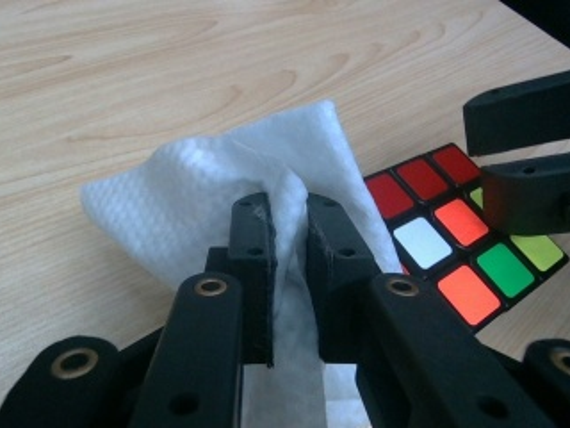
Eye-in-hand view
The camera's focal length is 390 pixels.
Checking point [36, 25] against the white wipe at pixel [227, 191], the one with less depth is the white wipe at pixel [227, 191].
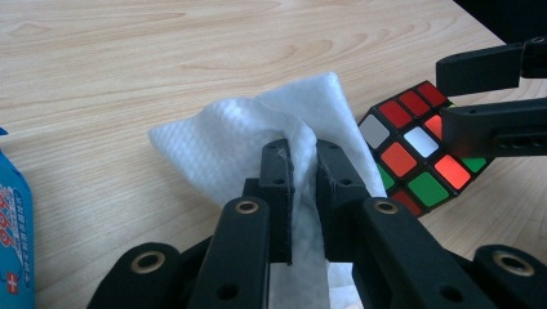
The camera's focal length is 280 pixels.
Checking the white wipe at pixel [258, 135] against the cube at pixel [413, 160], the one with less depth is the white wipe.
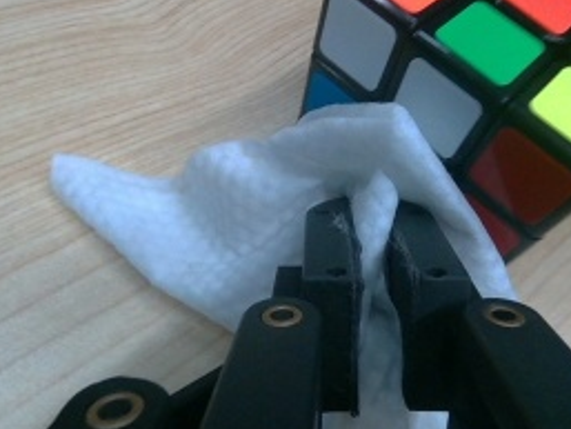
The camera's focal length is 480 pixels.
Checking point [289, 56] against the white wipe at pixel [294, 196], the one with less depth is the white wipe at pixel [294, 196].
